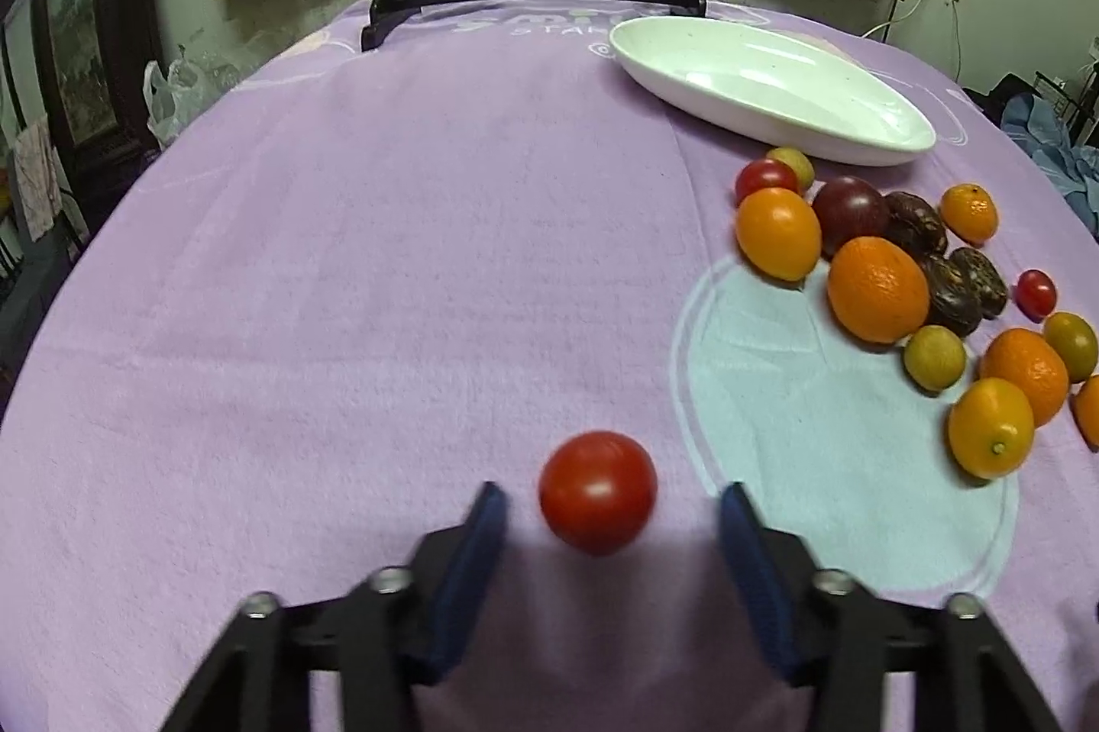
Sorting the small red tomato near [600, 480] and the small orange near [969, 211] by pixel x in ascending order, which comes first, the small orange near [969, 211] or the small red tomato near [600, 480]? Format: JSON
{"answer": "the small red tomato"}
If a loop walks image rows from top to bottom, which of the orange fruit near [876, 284] or the small red tomato near [600, 480] does it hit first? Format: JSON
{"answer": "the orange fruit"}
Told to pick the object farther left in the photo, which should the robot choose: the small red tomato near [600, 480] or the orange fruit near [876, 284]? Format: JSON
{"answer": "the small red tomato"}
Which side of the image is free of the white plate near [770, 88], left or right? Format: JSON
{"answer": "left"}
